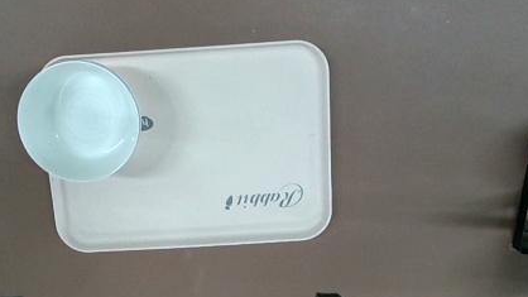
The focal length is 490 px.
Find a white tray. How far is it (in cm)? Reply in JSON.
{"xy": [231, 164], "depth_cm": 54.0}
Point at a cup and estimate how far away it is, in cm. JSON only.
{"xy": [80, 120], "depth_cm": 52.1}
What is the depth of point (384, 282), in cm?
56.3
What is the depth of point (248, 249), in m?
0.558
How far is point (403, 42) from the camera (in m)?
0.513
